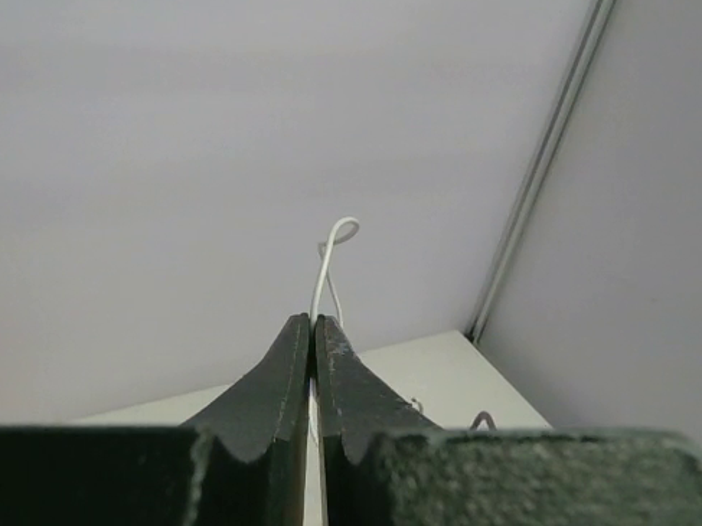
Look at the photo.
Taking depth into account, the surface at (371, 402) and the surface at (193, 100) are 64.3 centimetres apart.
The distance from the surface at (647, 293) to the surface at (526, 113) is 34.9 centimetres.
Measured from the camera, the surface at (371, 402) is 8.7 centimetres away.
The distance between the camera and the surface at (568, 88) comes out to 96.5 centimetres.
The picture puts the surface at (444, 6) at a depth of 76.5 centimetres.
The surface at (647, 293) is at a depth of 91.4 centimetres.
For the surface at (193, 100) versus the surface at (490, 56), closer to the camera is the surface at (193, 100).
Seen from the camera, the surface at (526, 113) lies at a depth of 96.1 centimetres.
